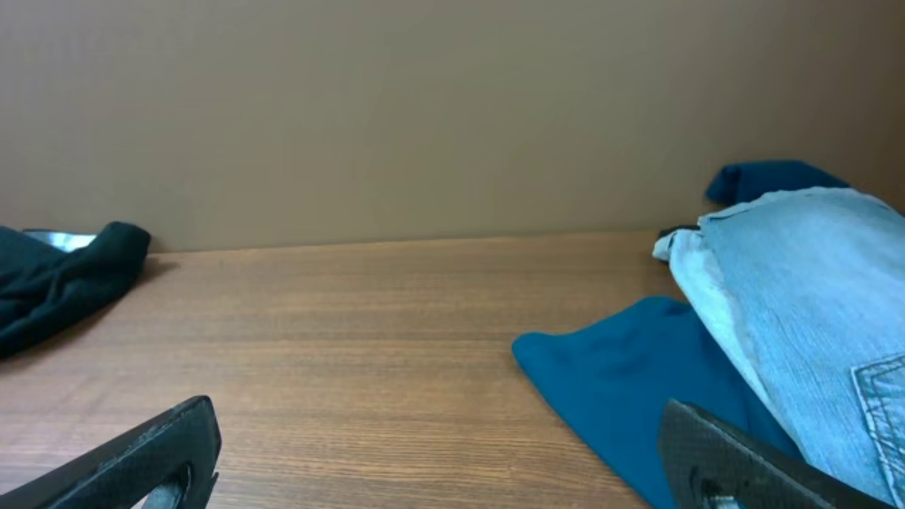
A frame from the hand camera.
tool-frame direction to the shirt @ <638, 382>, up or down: down
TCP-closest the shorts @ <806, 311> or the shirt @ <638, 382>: shirt
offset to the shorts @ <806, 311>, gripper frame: right by 24.6 cm / down by 9.6 cm / forward by 19.8 cm
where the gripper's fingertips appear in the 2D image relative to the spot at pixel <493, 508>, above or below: above
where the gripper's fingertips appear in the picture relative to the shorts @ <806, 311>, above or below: below
